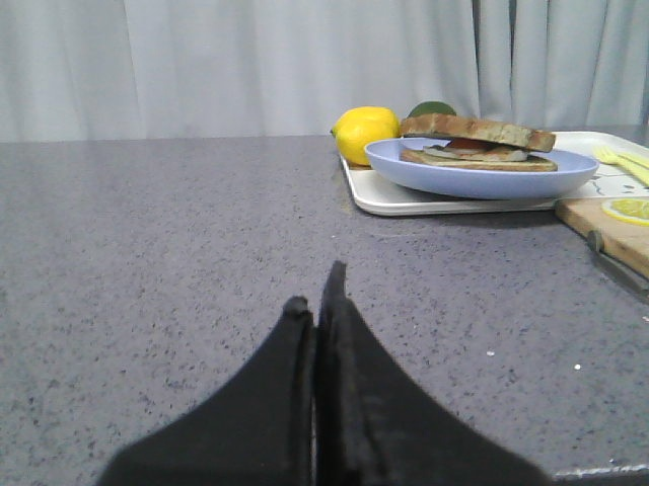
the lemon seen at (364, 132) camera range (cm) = 57.7
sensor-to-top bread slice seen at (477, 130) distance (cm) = 47.2
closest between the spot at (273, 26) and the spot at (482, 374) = spot at (482, 374)
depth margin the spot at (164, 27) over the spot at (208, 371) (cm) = 43.7
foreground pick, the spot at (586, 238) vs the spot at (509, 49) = spot at (586, 238)
